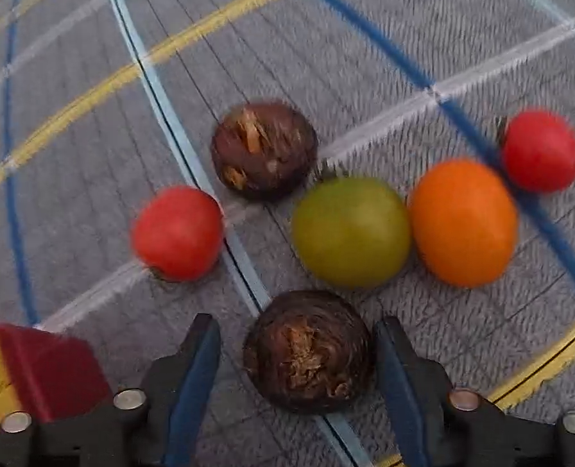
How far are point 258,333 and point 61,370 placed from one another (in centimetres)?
7.4

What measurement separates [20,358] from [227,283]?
80mm

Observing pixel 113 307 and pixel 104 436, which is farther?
pixel 113 307

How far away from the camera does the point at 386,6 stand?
0.564 feet

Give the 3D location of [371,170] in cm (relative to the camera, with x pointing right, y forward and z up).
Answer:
(3.2, 14.6, 2.4)

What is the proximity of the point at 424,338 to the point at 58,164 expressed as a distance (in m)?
0.192

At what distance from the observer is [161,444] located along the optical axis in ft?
0.220

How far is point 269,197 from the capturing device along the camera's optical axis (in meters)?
0.144

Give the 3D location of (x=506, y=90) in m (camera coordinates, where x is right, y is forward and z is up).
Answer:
(0.095, 0.145, 0.062)

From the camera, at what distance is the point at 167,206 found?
0.423 ft

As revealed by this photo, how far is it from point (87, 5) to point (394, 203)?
0.275m

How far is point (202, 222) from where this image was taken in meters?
0.130

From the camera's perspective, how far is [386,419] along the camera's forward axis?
0.118 m

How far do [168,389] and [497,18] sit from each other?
21.1cm

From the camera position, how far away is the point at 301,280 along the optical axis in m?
0.138

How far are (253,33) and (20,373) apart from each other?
0.182 meters

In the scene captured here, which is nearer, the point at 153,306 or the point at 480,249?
the point at 480,249

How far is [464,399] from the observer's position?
0.075 m

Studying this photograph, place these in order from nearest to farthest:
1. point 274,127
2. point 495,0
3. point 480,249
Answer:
point 480,249 < point 274,127 < point 495,0

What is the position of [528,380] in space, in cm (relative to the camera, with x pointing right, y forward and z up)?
(8.2, 11.0, -5.1)

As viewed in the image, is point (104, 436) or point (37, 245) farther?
point (37, 245)

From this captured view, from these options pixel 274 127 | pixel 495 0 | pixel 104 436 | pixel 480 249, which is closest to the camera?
pixel 104 436

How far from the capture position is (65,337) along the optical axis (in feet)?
0.461
